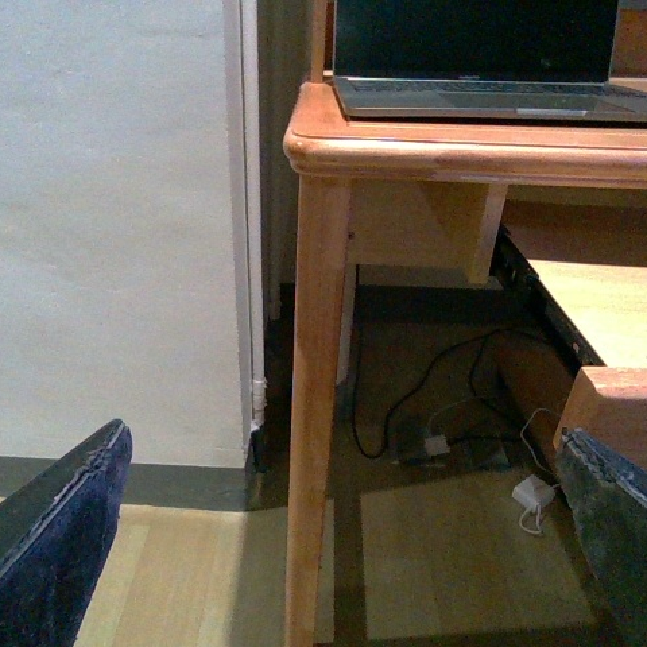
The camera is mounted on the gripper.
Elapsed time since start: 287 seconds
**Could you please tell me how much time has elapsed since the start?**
287 seconds

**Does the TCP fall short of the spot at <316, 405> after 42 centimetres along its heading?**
No.

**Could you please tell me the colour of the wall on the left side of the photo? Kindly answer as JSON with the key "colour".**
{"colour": "white"}

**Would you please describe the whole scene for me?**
A wooden desk stands beside a pale wall, with an open laptop on top and a drawer pulled out on the right. Underneath the desk, dark and white cables and white adapters lie on the shadowed floor. Two dark gripper fingers reach in from the lower corners of the view.

